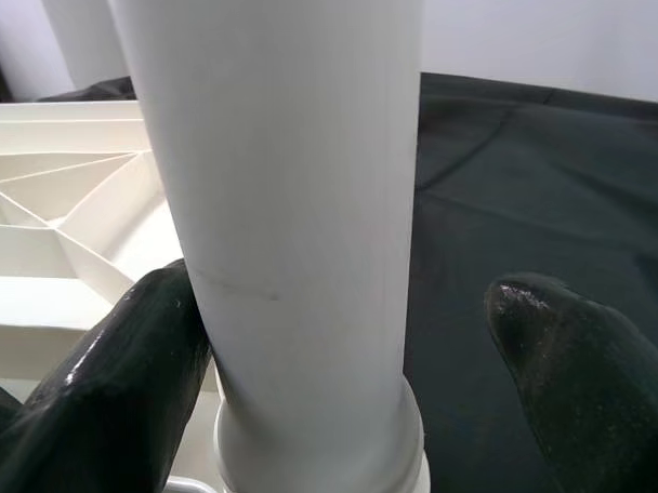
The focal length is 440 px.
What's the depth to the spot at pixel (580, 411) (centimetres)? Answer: From the viewpoint of this photo, the spot at pixel (580, 411) is 7 cm away.
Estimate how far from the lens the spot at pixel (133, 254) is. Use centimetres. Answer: Measured from the camera, the spot at pixel (133, 254) is 26 cm away.
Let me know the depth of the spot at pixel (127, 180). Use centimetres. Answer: The spot at pixel (127, 180) has a depth from the camera of 31 cm.
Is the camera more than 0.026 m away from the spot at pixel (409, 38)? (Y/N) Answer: Y.
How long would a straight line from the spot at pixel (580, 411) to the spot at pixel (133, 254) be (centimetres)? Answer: The segment joining the spot at pixel (580, 411) and the spot at pixel (133, 254) has a length of 25 cm.
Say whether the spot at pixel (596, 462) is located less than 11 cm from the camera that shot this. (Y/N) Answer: Y.
